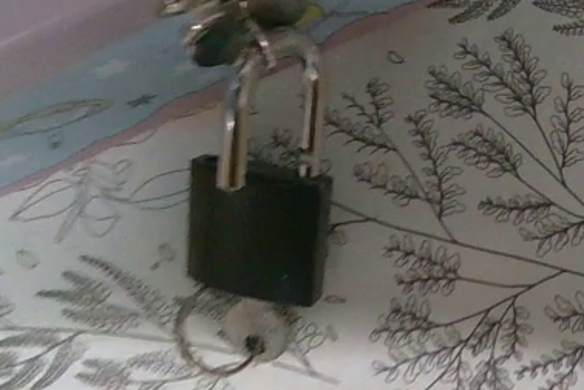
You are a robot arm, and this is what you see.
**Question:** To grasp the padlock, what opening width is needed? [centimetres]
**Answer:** Best guess: 2.9 cm.

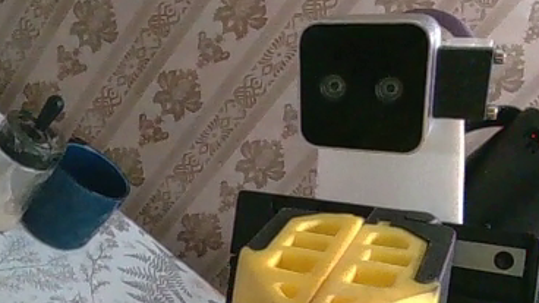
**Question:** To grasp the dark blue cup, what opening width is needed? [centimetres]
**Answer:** Best guess: 7.2 cm.

